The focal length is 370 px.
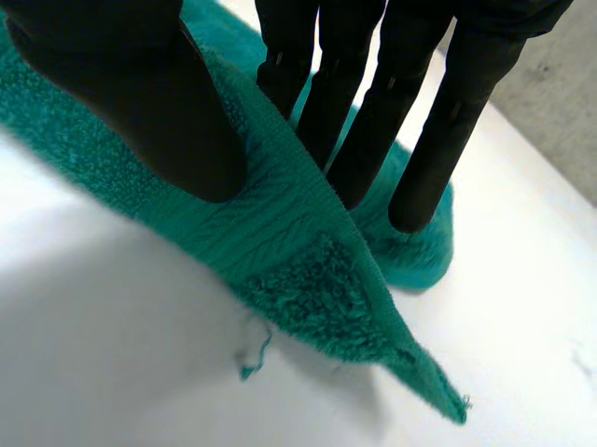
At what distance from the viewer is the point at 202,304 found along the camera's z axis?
5.24 inches

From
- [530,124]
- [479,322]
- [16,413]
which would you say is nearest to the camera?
[16,413]

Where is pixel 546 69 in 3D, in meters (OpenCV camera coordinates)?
(0.352, -0.212, 0.510)

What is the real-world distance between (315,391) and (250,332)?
3.2cm

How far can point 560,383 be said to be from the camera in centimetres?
21.8

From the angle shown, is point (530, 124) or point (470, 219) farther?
point (530, 124)

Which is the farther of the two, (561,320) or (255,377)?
(561,320)

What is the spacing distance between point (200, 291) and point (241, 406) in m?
0.042

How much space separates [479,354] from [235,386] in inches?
5.50

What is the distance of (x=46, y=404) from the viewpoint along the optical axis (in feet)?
0.336

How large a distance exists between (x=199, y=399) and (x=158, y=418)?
0.043ft

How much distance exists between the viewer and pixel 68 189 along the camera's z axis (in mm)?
134

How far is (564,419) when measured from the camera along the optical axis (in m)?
0.204

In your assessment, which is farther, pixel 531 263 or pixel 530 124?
pixel 530 124

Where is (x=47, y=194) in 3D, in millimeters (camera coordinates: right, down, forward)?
(-89, -9, 130)

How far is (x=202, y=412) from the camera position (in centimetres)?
11.7

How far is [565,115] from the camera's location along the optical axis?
1.677 ft

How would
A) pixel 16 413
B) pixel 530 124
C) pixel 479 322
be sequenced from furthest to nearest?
pixel 530 124 → pixel 479 322 → pixel 16 413

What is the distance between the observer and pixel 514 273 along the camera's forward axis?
261 millimetres

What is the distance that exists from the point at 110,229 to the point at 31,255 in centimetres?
2.5

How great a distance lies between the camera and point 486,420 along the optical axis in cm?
17.4

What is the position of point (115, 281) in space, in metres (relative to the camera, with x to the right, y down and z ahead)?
(-0.061, 0.021, 0.125)

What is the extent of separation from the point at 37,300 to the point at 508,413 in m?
0.214
